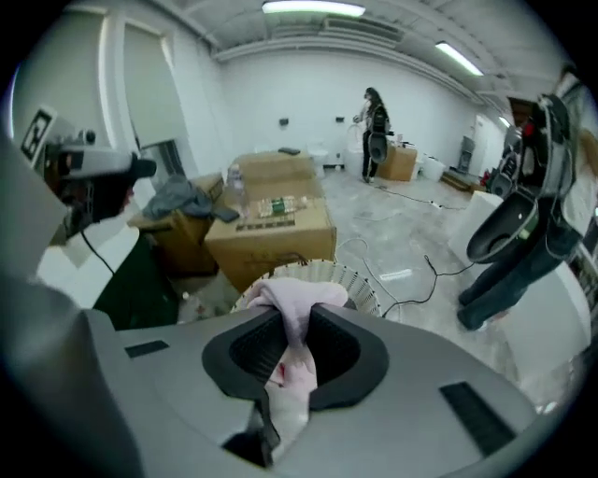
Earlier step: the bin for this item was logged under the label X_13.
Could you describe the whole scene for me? This is a fisheye view of a bright white room with a shiny floor, seen from just behind a gripper that is holding something over a basket. Cardboard boxes stand ahead with a few items on top, and cables trail across the floor. One person stands near the back wall and another is at the right, both with equipment around them.
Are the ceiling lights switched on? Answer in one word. Yes
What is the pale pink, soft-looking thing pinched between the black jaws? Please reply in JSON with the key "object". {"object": "cloth"}
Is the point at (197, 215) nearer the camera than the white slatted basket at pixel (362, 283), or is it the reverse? white slatted basket at pixel (362, 283)
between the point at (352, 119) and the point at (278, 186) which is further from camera point at (352, 119)
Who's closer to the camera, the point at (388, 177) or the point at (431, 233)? point at (431, 233)
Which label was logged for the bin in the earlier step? The label X_13
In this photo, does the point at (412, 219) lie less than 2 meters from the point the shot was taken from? Yes.
